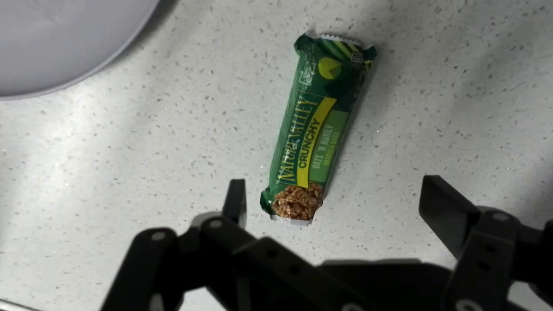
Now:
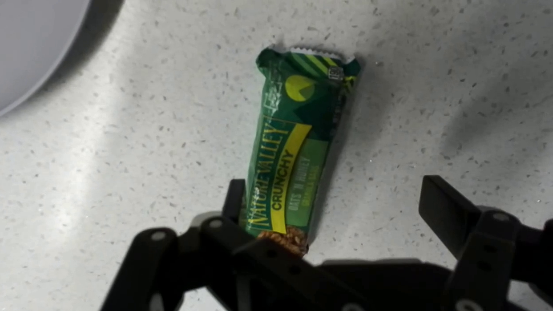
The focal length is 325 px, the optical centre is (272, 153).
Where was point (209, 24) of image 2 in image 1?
[255, 11]
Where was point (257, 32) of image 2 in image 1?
[294, 20]
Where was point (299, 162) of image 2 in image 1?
[324, 128]
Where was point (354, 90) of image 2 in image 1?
[370, 72]
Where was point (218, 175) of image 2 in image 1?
[251, 139]
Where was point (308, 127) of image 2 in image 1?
[334, 100]
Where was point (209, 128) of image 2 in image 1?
[247, 99]
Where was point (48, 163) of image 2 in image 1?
[107, 125]
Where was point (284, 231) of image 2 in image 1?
[306, 185]
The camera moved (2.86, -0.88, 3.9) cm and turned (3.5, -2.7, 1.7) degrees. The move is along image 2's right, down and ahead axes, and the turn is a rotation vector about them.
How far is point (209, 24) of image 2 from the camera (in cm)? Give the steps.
Match in image 1: (255, 11)
Lens distortion: small
Without the rotation = (255, 11) rotated by (-3.5, 2.7, -1.7) degrees = (267, 35)
Parallax in x = 267 − 209 = 58 px
Pixels from centre = 267 − 272 = -5 px
Depth = (focal length × move right − pixels from centre × move ahead) ÷ parallax = (325 × 2.86 − (-5) × 3.9) ÷ 58 = (929.5 − (-19.5)) ÷ 58 = 949 ÷ 58 = 16.4 cm
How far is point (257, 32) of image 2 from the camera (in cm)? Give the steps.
Match in image 1: (294, 20)
Lens distortion: small
Without the rotation = (294, 20) rotated by (-3.5, 2.7, -1.7) degrees = (305, 41)
Parallax in x = 305 − 257 = 48 px
Pixels from centre = 305 − 272 = 33 px
Depth = (focal length × move right − pixels from centre × move ahead) ÷ parallax = (325 × 2.86 − 33 × 3.9) ÷ 48 = (929.5 − 128.7) ÷ 48 = 800.8 ÷ 48 = 16.7 cm
